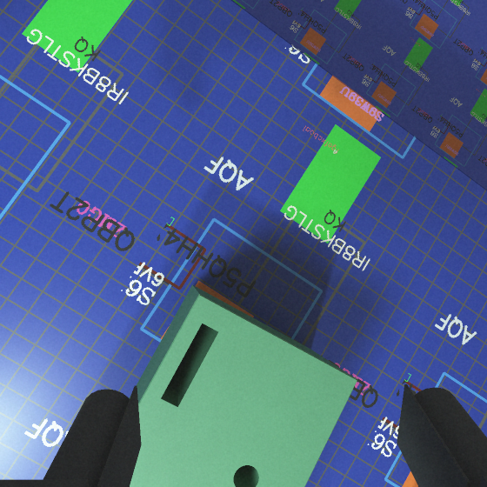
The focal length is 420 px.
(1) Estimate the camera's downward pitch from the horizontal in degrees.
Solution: 80 deg
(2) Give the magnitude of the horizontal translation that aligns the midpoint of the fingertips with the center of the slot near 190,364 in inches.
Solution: 0.8 inches
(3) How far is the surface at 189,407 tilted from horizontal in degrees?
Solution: 0 deg
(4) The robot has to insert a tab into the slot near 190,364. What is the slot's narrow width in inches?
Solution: 0.3 inches
